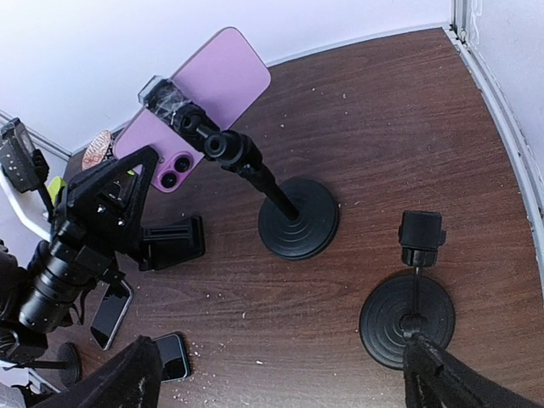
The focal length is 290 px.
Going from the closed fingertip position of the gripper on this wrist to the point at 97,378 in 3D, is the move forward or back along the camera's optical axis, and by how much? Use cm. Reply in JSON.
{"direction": "back", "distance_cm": 3.2}

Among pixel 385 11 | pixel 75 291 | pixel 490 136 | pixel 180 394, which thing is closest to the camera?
pixel 75 291

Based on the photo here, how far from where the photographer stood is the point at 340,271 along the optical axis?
34.4 cm

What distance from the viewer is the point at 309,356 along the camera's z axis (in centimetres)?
31.8

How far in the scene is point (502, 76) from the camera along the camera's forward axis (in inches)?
13.80

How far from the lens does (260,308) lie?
1.201 feet

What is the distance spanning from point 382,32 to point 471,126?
259 millimetres

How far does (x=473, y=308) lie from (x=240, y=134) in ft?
1.021

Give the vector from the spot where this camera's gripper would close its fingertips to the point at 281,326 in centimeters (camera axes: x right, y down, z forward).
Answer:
(0.5, 10.5, 25.4)

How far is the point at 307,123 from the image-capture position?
44.5 centimetres

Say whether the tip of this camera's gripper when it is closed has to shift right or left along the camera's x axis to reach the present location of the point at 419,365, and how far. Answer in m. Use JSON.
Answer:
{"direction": "right", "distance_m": 0.046}

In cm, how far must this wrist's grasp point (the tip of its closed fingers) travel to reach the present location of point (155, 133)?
19.0

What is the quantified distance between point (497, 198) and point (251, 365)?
387mm

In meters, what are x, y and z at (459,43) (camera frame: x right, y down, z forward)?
(0.334, -0.288, 0.397)

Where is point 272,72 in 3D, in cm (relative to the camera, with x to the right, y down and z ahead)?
(-0.8, -25.1, 52.3)

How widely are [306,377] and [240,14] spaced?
1.917 feet

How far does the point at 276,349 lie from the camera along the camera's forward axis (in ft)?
1.106

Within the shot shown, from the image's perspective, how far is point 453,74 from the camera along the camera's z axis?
0.371m

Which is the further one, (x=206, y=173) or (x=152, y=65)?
(x=152, y=65)

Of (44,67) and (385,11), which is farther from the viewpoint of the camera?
(44,67)

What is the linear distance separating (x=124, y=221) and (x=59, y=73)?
1.998 feet

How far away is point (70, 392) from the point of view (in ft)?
0.168

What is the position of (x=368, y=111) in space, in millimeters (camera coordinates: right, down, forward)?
(140, -137, 408)

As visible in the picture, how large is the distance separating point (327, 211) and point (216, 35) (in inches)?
9.61

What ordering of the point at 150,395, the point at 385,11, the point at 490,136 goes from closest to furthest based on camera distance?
the point at 150,395 → the point at 490,136 → the point at 385,11

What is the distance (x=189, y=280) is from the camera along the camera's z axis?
1.400ft

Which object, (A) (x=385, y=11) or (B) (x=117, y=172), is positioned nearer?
(B) (x=117, y=172)
